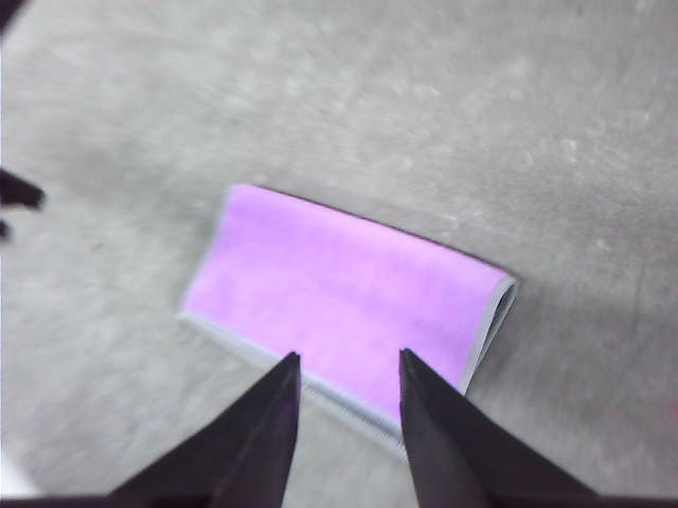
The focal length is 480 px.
Point (625, 298) sits ten inches from the camera.
The cloth near (339, 291) sits thirteen inches from the camera.
Point (348, 374) sits twelve inches from the camera.
Point (464, 487) sits three inches from the camera.
Point (348, 109) sits sixteen inches from the camera.
